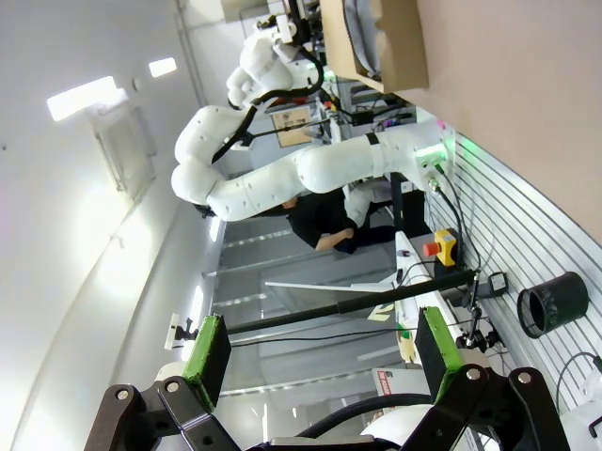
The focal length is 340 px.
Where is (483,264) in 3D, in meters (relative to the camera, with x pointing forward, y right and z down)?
(0.762, 0.453, 0.079)

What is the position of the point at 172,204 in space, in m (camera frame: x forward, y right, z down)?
(3.543, -1.390, -0.305)

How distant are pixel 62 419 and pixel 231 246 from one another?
3.849 metres

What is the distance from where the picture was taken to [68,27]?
75.50 inches

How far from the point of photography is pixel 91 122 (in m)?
2.248

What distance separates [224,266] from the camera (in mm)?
4689

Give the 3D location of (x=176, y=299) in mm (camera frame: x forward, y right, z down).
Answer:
(3161, -1214, 654)

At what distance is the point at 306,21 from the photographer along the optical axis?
2.628 feet

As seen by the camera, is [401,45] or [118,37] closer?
[401,45]

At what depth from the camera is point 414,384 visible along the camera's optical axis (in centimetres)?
98.0

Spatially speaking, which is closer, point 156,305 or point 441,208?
point 441,208

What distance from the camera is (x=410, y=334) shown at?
47.75 inches

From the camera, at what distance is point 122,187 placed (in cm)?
255.8

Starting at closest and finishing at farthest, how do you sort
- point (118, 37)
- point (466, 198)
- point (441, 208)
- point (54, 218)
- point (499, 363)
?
point (499, 363) < point (466, 198) < point (441, 208) < point (54, 218) < point (118, 37)

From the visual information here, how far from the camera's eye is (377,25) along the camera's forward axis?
1.543ft

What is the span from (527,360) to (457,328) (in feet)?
0.692

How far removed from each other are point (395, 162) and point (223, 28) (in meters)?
5.331

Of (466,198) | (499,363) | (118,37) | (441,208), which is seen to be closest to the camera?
(499,363)

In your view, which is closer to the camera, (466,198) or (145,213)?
(466,198)

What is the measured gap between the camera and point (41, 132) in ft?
5.489

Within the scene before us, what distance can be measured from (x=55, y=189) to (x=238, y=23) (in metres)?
4.423

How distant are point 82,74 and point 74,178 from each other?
36.40 inches

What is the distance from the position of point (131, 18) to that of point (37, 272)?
3088mm
